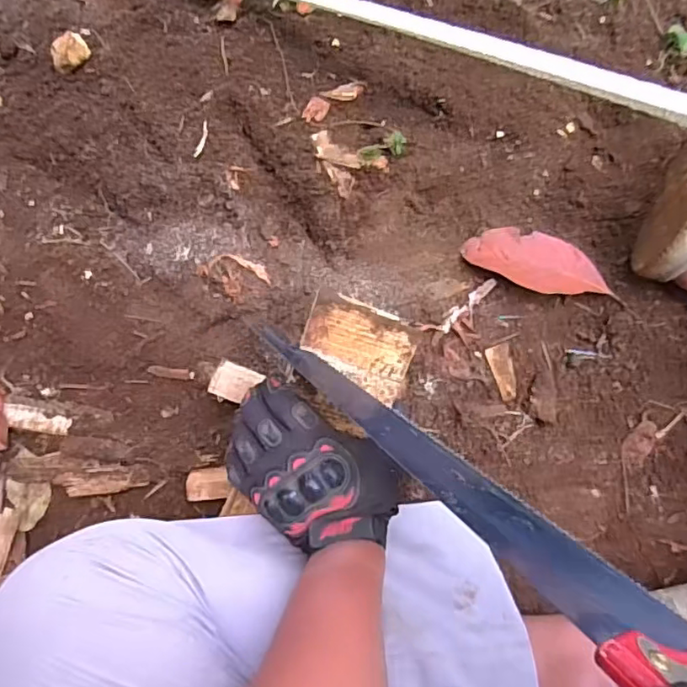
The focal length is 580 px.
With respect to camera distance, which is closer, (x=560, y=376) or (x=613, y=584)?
(x=613, y=584)

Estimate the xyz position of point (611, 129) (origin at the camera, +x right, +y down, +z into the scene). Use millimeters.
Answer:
(317, -253, 682)

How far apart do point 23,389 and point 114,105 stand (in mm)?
339

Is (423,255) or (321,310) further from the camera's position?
(423,255)

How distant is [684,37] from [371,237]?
0.579 meters

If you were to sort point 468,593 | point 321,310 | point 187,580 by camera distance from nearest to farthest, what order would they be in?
point 187,580 < point 321,310 < point 468,593

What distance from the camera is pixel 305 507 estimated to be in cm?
45.1

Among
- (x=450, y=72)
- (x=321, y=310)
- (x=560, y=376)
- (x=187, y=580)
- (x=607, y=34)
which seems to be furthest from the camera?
(x=607, y=34)

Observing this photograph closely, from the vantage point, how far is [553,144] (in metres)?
0.646

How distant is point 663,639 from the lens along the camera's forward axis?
297 mm

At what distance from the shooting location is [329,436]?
0.452 m

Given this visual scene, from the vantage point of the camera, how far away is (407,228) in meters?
0.617

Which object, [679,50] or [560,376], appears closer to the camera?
[560,376]

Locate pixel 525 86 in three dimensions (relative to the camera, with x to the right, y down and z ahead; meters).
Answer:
(0.212, -0.299, 0.669)

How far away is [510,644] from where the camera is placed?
48.2cm

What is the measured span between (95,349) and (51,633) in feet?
1.046

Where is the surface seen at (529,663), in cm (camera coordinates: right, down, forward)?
(15.6, 26.8, 48.2)

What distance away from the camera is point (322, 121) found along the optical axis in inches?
26.08

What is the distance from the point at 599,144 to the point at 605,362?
0.249 metres

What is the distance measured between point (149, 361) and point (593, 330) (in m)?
0.463

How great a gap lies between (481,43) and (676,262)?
267 millimetres

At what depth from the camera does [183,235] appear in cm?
63.1

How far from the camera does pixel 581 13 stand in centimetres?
75.4
